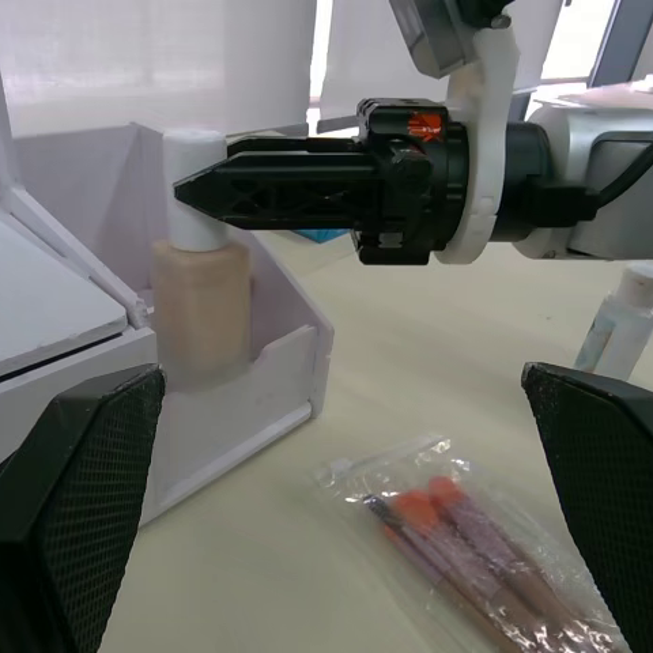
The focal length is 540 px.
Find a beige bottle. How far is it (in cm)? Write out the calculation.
Location: (199, 272)
Edge pixels: (200, 131), (200, 388)
Apparent span = 388 - 131 = 257 px
Actual span: about 11.3 cm
Depth = focal length * actual span / apparent span = 540 * 11.3 / 257 = 23.7 cm
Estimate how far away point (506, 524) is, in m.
0.267
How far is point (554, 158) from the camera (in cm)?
21.5
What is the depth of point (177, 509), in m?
0.266
